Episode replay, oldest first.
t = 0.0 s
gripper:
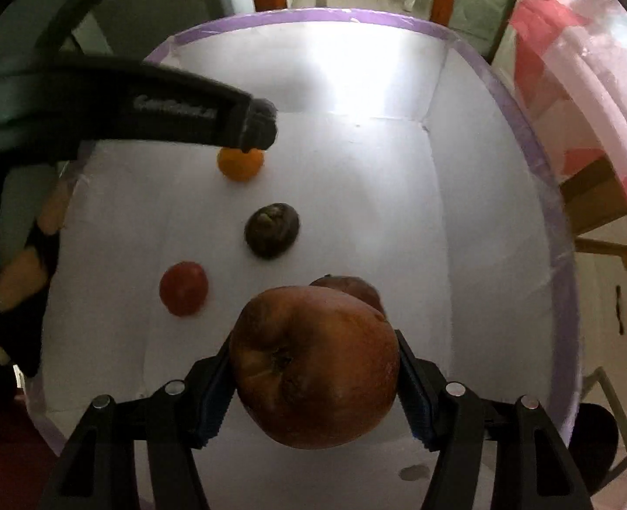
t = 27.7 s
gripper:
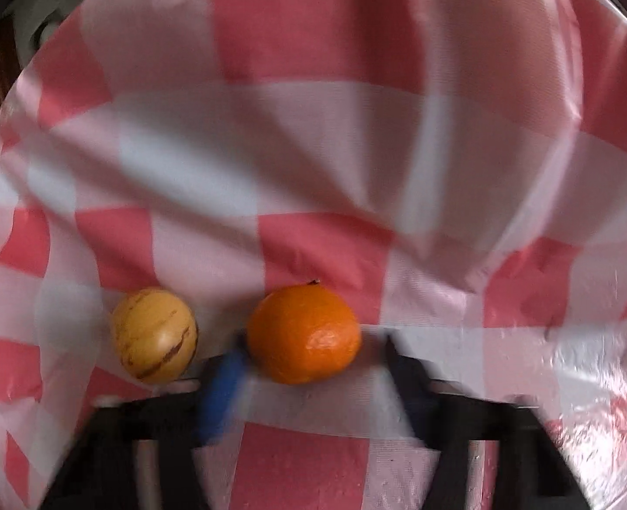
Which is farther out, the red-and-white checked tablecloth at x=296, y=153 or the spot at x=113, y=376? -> The spot at x=113, y=376.
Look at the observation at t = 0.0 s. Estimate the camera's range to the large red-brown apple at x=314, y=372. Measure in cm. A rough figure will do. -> About 7 cm.
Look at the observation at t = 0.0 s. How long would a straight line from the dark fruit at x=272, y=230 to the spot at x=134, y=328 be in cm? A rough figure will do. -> About 13 cm.
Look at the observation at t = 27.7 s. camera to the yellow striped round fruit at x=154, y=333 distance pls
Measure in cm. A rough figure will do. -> About 10 cm.
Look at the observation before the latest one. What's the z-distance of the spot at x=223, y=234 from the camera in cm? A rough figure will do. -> About 20 cm.
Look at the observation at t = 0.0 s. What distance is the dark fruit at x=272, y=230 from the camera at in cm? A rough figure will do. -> About 18 cm.
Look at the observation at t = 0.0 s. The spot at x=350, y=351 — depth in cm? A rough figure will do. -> About 8 cm.
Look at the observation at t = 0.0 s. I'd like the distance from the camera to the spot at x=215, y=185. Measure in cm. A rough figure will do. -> About 22 cm.
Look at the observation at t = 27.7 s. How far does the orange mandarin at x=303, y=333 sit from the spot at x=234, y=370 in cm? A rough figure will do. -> About 3 cm.
